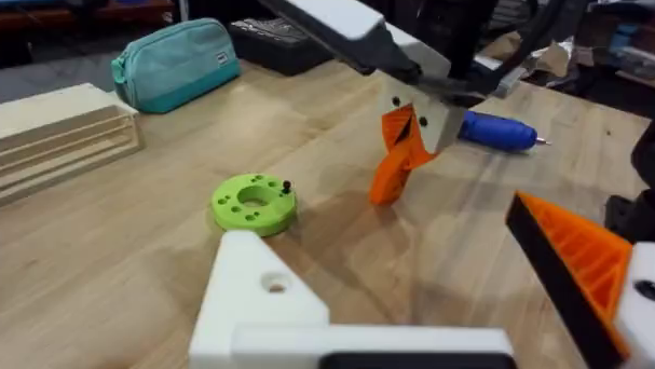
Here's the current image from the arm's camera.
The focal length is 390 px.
How far into the scene is pixel (x=313, y=29), counting from the camera?

It's 24.9 centimetres away.

Would you say pixel (x=99, y=40) or pixel (x=554, y=284) is farther from the camera?

Pixel (x=99, y=40) is further away.

depth from camera for pixel (x=33, y=74)

Looks like 128.3 centimetres.

Tell me whether pixel (x=463, y=290) is closer to the camera than pixel (x=367, y=155).

Yes.

How far away from the viewer does pixel (x=198, y=51) sit?

The camera is 62.3 centimetres from pixel (x=198, y=51).

